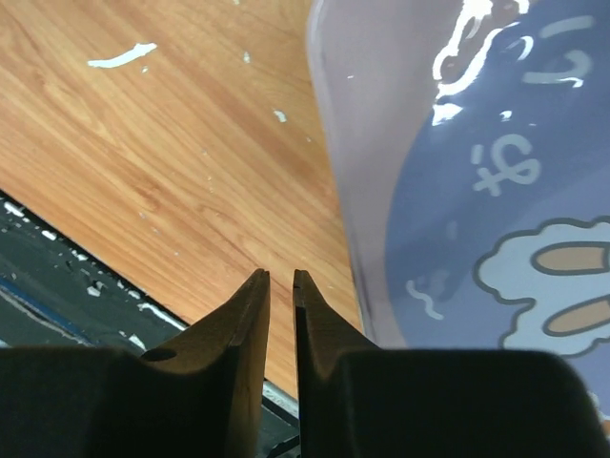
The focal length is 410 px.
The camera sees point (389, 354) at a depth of 3 cm.
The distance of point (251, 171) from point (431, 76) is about 11 cm.
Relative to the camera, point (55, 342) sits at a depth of 27 cm.
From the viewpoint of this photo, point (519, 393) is 3 cm away.
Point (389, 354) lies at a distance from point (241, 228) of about 18 cm.
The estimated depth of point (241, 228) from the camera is 21 cm.
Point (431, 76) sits 10 cm from the camera.
